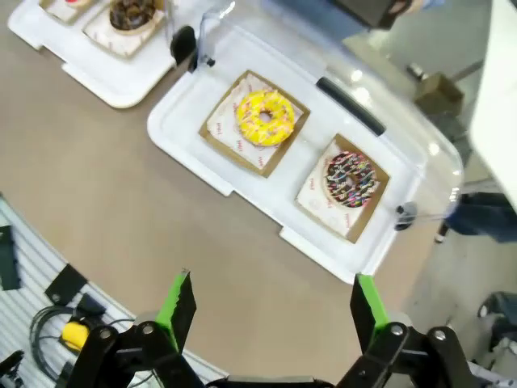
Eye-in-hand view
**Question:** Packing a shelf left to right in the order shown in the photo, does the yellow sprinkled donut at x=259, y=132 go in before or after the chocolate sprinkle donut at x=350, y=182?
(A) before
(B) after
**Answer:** A

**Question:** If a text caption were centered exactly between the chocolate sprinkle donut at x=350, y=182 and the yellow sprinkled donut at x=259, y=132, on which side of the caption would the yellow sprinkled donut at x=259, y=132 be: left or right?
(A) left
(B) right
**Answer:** A

